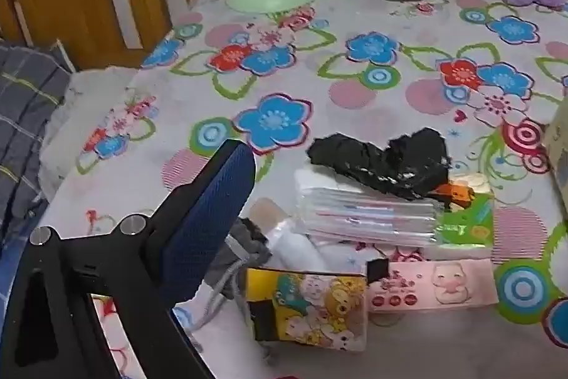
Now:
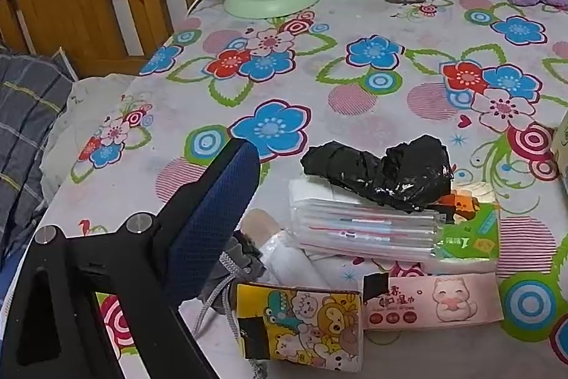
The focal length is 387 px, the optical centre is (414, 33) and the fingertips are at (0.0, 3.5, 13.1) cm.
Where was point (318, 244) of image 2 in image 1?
[325, 230]
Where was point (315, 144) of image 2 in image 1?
[319, 135]
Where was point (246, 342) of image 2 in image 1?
[255, 324]
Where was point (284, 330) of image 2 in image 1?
[293, 312]
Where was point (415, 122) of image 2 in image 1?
[413, 116]
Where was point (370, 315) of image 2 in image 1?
[372, 298]
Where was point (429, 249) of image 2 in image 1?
[429, 235]
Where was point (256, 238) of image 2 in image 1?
[262, 226]
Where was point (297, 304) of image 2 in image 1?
[306, 287]
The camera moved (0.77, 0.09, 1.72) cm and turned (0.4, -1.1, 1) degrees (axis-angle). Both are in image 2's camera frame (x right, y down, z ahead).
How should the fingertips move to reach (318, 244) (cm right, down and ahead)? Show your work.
In image 1: (325, 230)
Lens distortion: too large to triangulate
Depth by eye: about 21.4 cm
Right of the camera: about -6.1 cm
Down from the camera: about 13.4 cm
From the fingertips = (right, down, depth) - fingertips = (-6.1, 13.4, 21.4) - (0.0, 3.5, 13.1) = (-6.1, 9.9, 8.3) cm
Between the fingers? no
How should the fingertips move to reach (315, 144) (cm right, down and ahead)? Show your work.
In image 1: (319, 135)
Lens distortion: small
With the camera's turn undone = (319, 135) rotated by (-0.4, 1.1, -1) degrees = (328, 139)
Shift in x = 328 - 315 = 13 px
Pixels from centre = 328 - 414 = -86 px
Depth = (focal length * move right - pixels from centre * move ahead) / shift = (387 * 0.77 - (-86) * 1.72) / 13 = (297.99 - (-147.92)) / 13 = 445.91 / 13 = 34.3 cm
Right of the camera: about -9.2 cm
Down from the camera: about 10.4 cm
From the fingertips = (right, down, depth) - fingertips = (-9.2, 10.4, 34.3) - (0.0, 3.5, 13.1) = (-9.2, 6.9, 21.2) cm
Between the fingers? no
